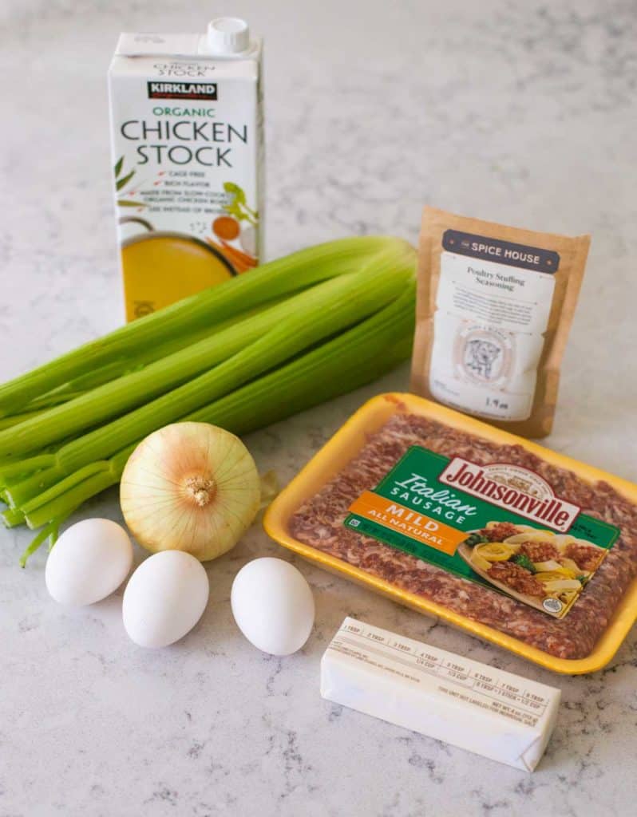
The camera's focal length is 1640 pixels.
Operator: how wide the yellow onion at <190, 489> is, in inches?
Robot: 3 in
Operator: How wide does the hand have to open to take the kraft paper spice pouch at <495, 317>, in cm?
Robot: 9 cm
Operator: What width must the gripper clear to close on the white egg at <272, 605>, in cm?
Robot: 4 cm
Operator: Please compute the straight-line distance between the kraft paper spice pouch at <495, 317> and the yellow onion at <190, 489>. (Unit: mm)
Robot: 214 mm
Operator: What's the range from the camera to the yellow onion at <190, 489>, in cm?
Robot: 87 cm
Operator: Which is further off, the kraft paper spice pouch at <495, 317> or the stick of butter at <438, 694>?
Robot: the kraft paper spice pouch
